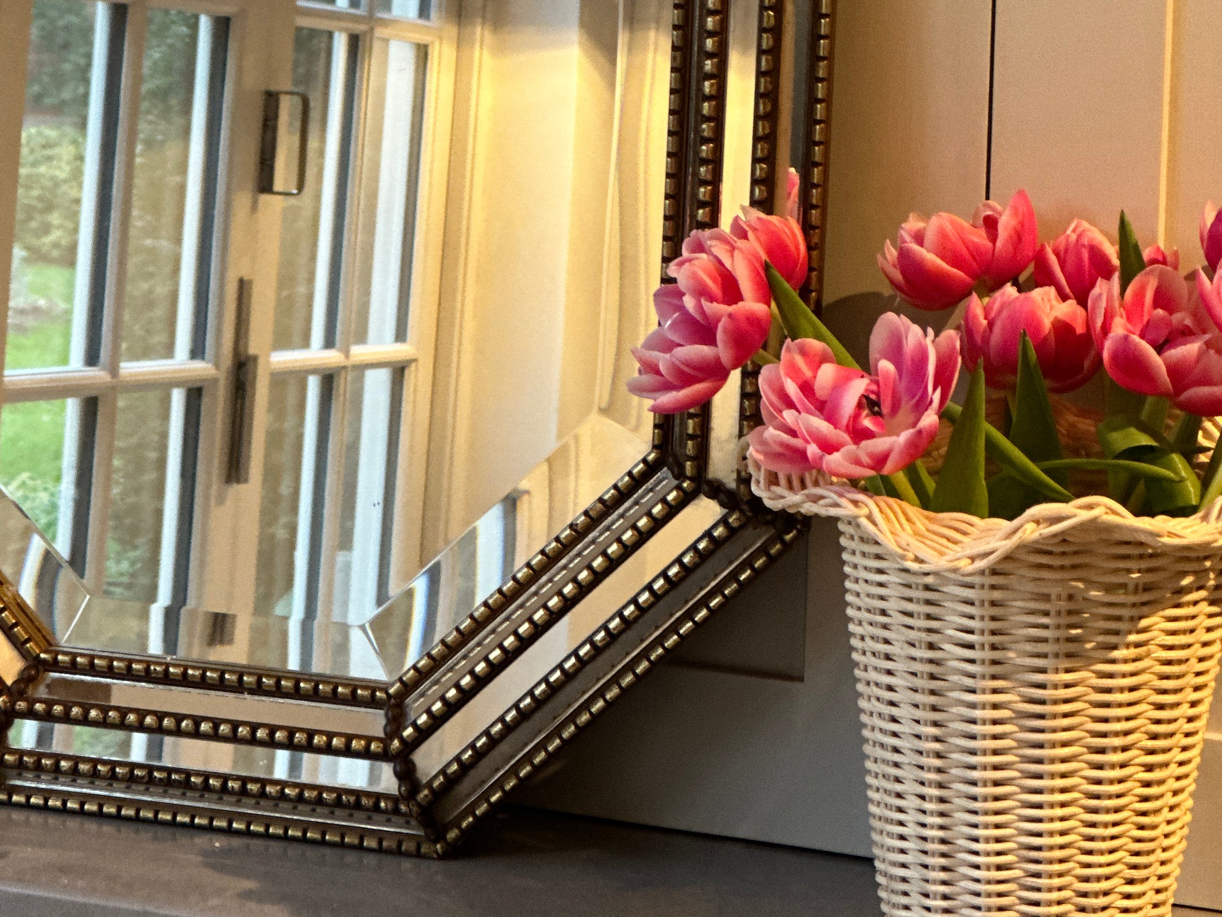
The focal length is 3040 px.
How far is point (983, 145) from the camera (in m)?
1.437
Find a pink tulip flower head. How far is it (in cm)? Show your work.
Pixel: (856, 403)
Endpoints: (751, 444), (959, 363)
Size in pixels = sqrt((959 - 751)^2 + (444 - 363)^2) = 223 px
Actual size ≈ 9.2 cm
Distance from the camera = focal length * actual size / size in pixels = 3040 * 9.2 / 223 = 125.4 cm
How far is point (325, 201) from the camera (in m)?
1.489
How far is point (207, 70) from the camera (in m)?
1.514
